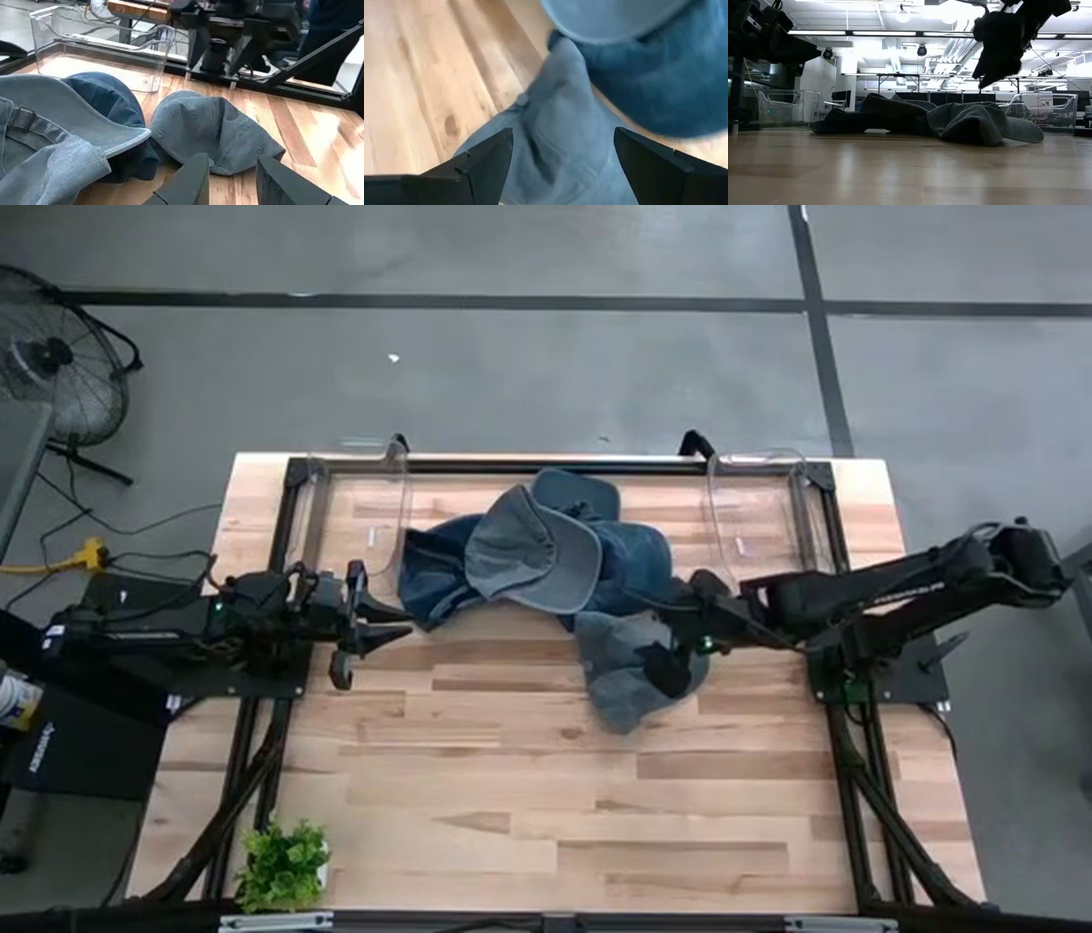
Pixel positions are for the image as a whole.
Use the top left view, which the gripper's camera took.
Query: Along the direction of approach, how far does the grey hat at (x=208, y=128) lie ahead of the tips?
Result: 0.302 meters
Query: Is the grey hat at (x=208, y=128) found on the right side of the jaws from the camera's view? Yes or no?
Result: no
